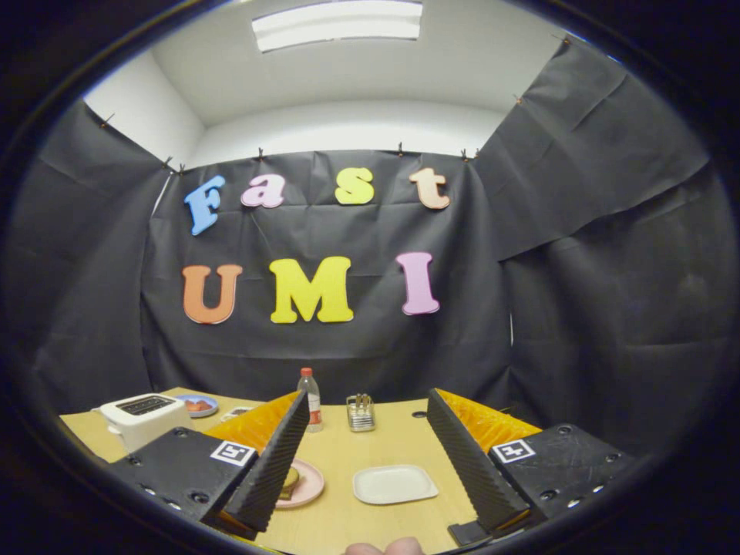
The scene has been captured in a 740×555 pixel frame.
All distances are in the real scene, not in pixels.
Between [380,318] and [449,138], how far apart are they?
1423mm

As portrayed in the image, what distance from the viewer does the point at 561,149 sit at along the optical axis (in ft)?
1.902

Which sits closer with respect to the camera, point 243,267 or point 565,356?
point 565,356

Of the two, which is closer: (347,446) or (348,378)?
(347,446)

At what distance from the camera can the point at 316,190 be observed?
1.163 meters

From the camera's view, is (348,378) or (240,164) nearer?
(348,378)

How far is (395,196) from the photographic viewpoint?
1201 mm

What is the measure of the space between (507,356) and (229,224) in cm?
152.8

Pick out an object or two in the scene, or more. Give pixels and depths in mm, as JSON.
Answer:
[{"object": "wooden bench", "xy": [385, 448], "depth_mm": 464}]

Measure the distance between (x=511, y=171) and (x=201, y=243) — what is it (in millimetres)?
1564

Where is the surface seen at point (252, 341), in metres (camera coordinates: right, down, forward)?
(-0.507, 0.314, 0.949)

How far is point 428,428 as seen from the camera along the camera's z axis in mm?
559

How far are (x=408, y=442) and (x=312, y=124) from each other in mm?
2025

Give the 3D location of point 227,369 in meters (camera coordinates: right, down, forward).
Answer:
(-0.633, 0.460, 0.887)

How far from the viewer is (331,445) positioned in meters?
0.484

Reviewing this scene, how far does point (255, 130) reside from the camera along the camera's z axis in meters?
1.412

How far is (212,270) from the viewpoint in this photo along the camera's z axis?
0.998 metres

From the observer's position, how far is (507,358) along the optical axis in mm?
982
